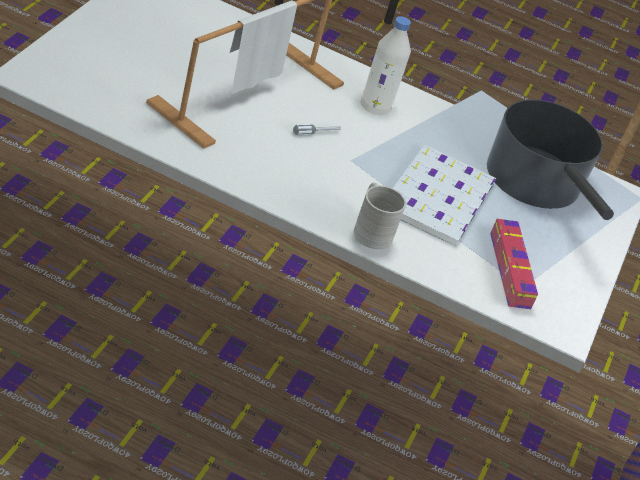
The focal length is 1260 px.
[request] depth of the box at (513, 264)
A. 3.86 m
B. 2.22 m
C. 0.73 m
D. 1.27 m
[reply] B. 2.22 m
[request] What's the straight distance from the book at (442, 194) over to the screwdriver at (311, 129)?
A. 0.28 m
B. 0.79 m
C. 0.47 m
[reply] A. 0.28 m
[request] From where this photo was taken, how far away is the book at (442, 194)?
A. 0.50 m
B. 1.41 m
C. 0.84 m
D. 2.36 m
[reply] D. 2.36 m
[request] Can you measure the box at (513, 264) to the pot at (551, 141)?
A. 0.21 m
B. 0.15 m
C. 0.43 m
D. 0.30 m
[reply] C. 0.43 m
